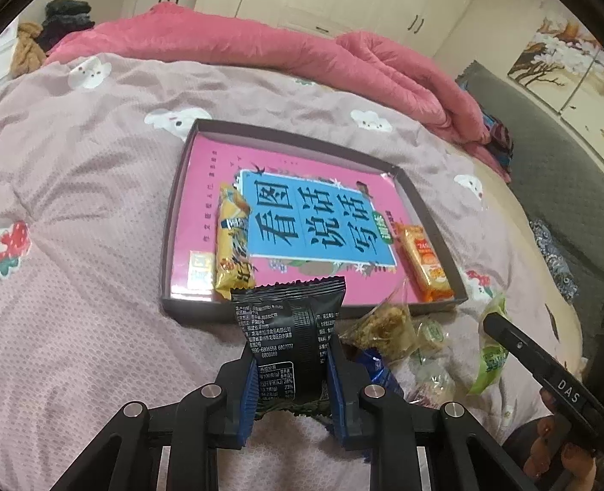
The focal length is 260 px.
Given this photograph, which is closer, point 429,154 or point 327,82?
point 429,154

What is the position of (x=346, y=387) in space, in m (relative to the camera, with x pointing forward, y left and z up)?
(0.078, -0.015, -0.047)

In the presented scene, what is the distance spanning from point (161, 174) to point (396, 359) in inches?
10.57

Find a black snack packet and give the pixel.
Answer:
(288, 326)

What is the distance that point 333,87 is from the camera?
0.679m

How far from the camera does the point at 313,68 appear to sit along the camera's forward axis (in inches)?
24.64

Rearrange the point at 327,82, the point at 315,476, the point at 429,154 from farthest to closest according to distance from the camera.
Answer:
the point at 327,82
the point at 429,154
the point at 315,476

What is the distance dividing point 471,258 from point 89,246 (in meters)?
0.500

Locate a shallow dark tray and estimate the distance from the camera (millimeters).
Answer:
(198,309), 150 millimeters

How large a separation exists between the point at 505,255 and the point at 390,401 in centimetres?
54.4

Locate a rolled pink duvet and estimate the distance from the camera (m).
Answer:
(301, 52), 0.582 m

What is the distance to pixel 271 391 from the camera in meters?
0.097

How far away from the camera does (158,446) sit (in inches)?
2.16

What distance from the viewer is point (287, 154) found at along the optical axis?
330mm

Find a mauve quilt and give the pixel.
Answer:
(66,219)

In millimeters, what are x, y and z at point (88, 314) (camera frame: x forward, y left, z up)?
(128, 141, -41)

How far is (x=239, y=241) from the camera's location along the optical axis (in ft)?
0.633

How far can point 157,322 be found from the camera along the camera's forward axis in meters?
0.142

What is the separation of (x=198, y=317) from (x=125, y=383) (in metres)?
0.067

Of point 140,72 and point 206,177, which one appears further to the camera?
point 140,72

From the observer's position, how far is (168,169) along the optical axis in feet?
0.765

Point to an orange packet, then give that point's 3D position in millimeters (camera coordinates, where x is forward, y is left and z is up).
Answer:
[423,258], at (269, -134, -11)

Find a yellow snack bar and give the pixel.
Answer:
[233,245]
